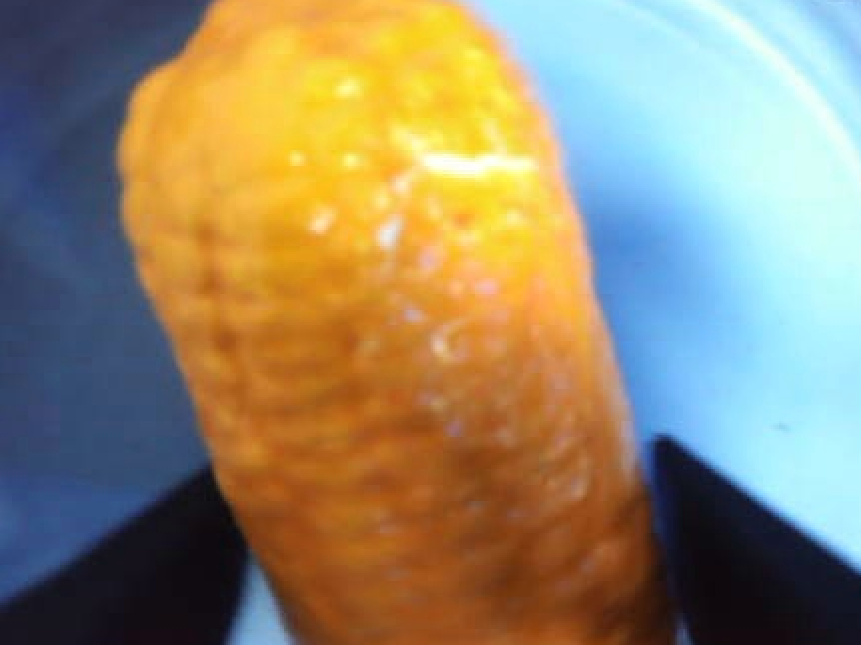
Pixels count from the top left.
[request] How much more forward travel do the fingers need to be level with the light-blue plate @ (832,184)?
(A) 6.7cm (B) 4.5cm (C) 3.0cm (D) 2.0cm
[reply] C
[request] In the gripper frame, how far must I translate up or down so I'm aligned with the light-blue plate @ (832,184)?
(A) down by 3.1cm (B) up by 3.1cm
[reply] B
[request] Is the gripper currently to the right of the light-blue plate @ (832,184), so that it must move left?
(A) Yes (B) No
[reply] B
